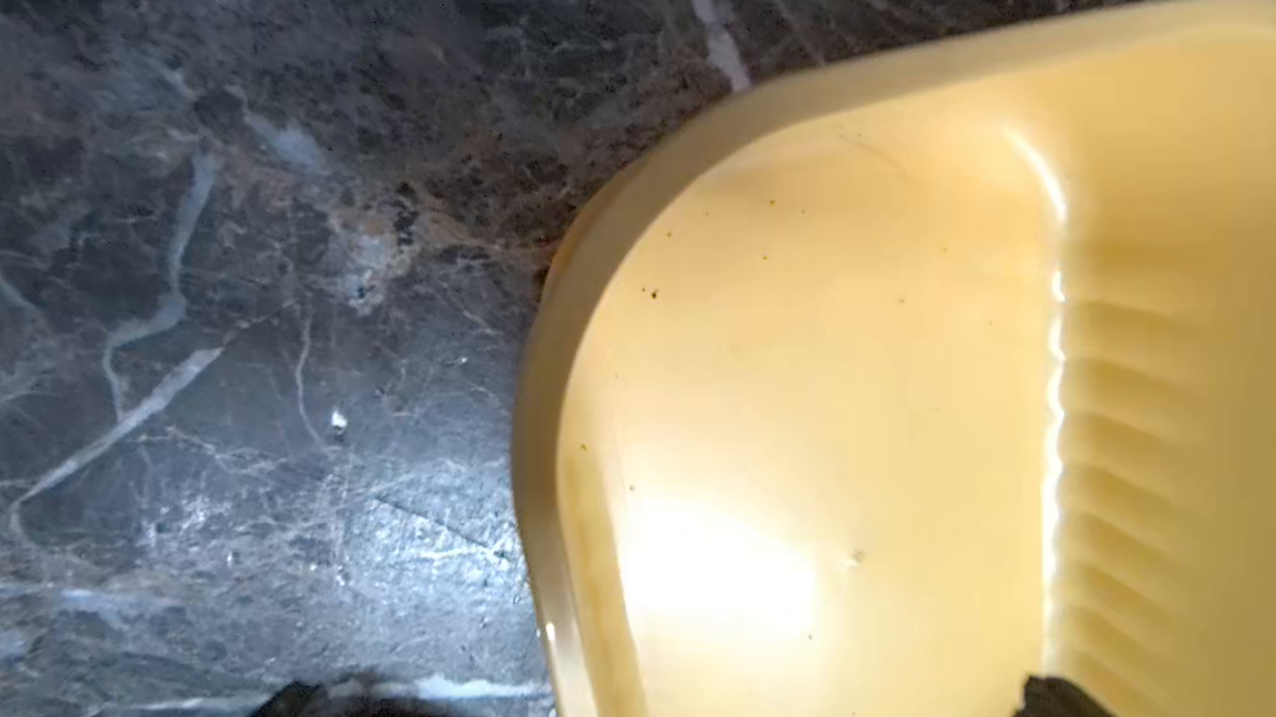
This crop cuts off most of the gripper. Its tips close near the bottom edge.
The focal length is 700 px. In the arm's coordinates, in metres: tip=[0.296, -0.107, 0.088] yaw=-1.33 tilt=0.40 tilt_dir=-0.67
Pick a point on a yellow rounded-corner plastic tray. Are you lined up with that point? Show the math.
Yellow rounded-corner plastic tray: at (961, 335)
Going straight down, the gripper lands at: (570, 484)
Offset right in the image ~ 0.103 m
Offset up in the image ~ 0.025 m
Image right, in the arm's axes = (cos(yaw), sin(yaw)) = (cos(-1.33), sin(-1.33)) = (0.238, -0.971)
Image up, in the arm's axes = (-sin(yaw), cos(yaw)) = (0.971, 0.238)
Move = offset right * image right + offset up * image up = 0.103 * (0.238, -0.971) + 0.025 * (0.971, 0.238) = (0.049, -0.094) m
Target = tip + move = (0.296, -0.107) + (0.049, -0.094) = (0.345, -0.201) m
Length of the move = sqrt(0.049**2 + (-0.094)**2) = 0.106 m
Lined up (within 0.02 m)? 0.106 >= 0.02, so no
